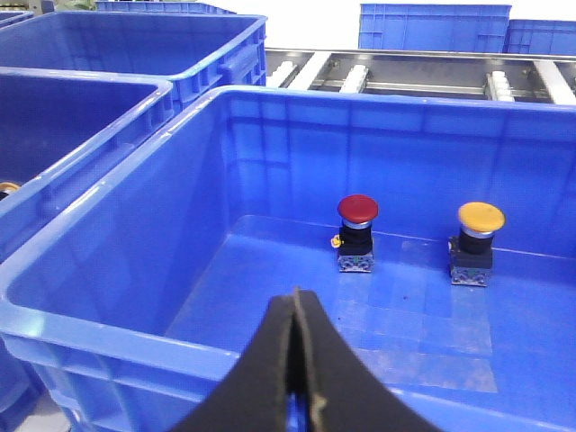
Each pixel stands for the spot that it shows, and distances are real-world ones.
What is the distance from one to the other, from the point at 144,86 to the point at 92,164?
14.5 centimetres

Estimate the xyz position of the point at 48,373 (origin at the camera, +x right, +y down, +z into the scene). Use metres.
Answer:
(-0.121, 0.083, 0.221)

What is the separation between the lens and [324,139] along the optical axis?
1.435ft

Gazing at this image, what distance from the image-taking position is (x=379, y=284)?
0.426 meters

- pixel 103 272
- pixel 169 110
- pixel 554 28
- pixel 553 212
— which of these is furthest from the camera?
pixel 554 28

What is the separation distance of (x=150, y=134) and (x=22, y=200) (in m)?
0.152

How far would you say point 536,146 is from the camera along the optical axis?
15.17 inches

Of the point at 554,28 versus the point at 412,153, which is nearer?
the point at 412,153

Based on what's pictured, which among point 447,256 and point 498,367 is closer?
point 498,367

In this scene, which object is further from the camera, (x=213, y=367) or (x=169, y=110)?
(x=169, y=110)

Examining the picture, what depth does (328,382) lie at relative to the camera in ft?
0.244

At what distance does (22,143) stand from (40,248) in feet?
1.288

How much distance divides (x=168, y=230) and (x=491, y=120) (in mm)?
292

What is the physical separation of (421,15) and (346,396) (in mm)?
1153

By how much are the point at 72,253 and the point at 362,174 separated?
279 mm

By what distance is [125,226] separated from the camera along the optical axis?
31.5 cm

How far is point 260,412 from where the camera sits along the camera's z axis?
0.066 metres

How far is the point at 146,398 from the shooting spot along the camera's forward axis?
0.217 metres

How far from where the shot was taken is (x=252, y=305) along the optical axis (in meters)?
0.412

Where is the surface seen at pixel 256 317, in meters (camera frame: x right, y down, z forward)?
(-0.032, 0.100, 0.401)

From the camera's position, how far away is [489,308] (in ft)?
1.299

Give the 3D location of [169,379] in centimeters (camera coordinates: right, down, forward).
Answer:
(-5.4, 7.7, 19.7)

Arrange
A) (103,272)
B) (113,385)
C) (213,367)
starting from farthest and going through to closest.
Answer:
(103,272) → (113,385) → (213,367)
